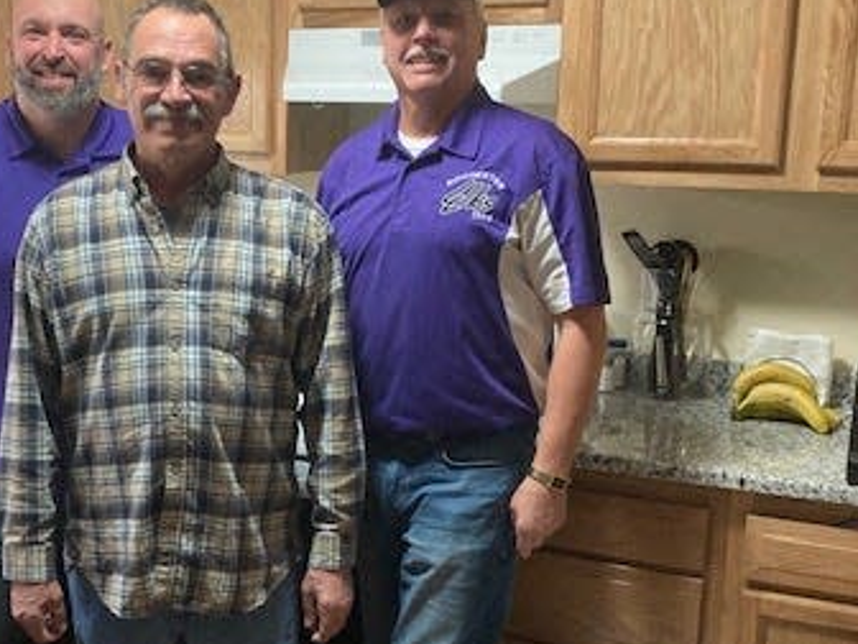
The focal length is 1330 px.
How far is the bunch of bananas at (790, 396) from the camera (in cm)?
254.7
